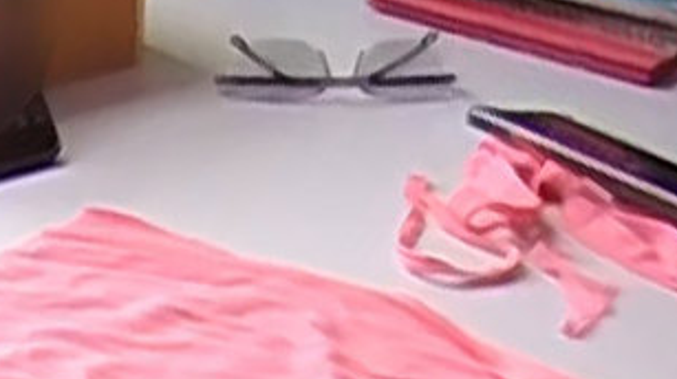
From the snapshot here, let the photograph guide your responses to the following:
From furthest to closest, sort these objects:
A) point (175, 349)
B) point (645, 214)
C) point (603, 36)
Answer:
point (603, 36)
point (645, 214)
point (175, 349)

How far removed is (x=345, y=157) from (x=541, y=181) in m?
0.149

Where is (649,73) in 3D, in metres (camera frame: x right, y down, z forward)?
(0.183, -0.068, 0.878)

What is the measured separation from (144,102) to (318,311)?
1.043ft

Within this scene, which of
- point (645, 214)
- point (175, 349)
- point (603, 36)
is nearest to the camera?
point (175, 349)

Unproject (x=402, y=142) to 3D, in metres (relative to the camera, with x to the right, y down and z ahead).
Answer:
(0.034, -0.025, 0.790)

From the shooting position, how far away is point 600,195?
687mm

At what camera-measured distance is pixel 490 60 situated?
36.86 inches

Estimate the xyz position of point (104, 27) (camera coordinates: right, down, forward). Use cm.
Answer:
(-13.5, -9.3, 84.7)

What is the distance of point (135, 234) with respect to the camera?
640 millimetres

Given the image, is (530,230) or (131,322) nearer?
(131,322)

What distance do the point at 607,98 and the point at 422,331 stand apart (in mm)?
362

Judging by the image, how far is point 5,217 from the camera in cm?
66.1

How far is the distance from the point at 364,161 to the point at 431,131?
0.057 meters

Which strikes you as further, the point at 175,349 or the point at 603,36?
the point at 603,36

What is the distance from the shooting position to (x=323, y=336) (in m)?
0.572

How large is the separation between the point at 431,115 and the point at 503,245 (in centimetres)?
12.2

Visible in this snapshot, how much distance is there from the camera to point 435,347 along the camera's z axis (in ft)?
1.879

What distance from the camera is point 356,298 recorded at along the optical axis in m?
0.602

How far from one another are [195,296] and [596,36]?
1.313 feet

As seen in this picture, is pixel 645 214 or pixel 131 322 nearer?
pixel 131 322

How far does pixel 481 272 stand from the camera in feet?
2.106

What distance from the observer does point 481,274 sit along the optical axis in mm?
633
